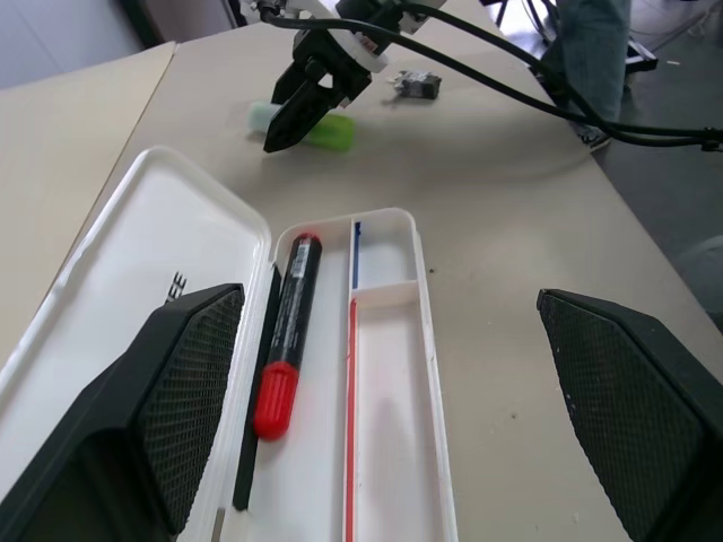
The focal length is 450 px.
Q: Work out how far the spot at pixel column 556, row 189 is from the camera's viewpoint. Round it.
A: ~28 centimeters
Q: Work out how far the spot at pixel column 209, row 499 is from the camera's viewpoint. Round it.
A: ~17 centimeters
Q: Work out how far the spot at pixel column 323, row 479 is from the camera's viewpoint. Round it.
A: ~19 centimeters
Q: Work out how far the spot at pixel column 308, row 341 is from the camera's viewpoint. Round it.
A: ~24 centimeters
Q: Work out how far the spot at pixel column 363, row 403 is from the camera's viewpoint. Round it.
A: ~21 centimeters
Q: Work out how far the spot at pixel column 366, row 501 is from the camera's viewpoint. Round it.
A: ~17 centimeters
